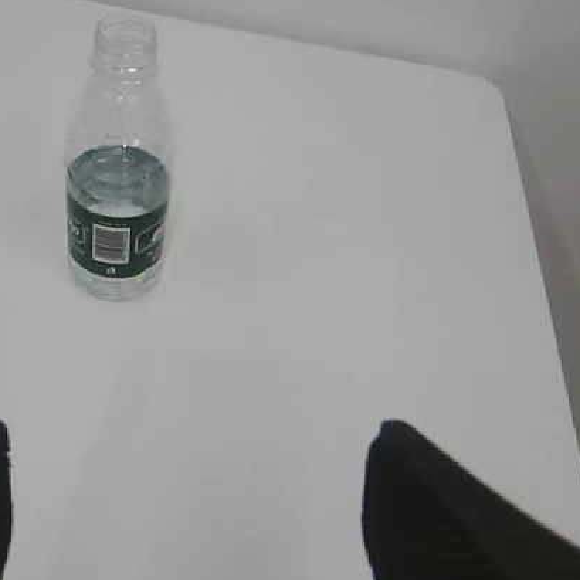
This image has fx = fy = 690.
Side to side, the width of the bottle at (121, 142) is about 2 in.
